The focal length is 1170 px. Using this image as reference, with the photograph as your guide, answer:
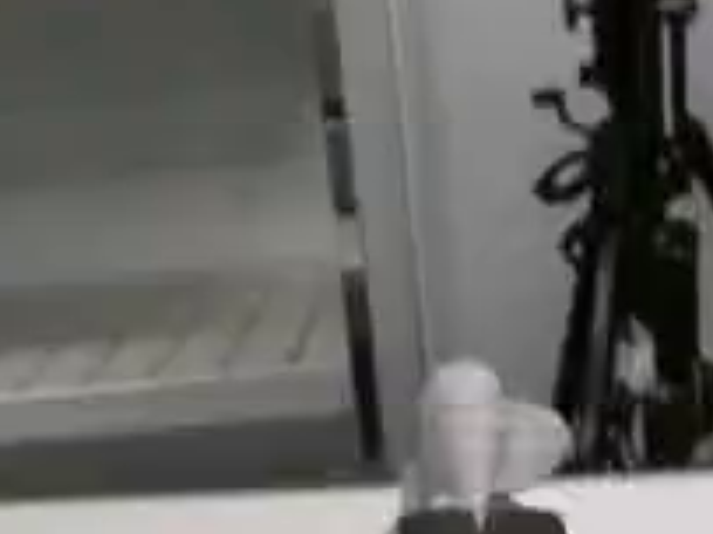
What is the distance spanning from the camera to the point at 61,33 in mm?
1277

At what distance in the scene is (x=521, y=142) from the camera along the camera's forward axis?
1419 millimetres

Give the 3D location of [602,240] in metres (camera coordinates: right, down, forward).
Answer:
(0.214, -0.023, 0.993)

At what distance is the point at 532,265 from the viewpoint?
4.694ft

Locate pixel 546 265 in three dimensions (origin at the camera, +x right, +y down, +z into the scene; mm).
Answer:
(238, -2, 1430)

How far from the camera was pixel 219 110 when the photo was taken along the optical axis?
1.275 m

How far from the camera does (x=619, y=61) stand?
999 mm

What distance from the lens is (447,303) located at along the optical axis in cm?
143.4

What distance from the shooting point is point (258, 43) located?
1.258 meters

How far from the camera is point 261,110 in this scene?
1270mm

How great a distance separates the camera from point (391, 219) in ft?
3.768

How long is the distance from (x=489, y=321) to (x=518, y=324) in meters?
0.035

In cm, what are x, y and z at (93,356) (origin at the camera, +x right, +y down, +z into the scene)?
(-23.3, 8.1, 106.5)
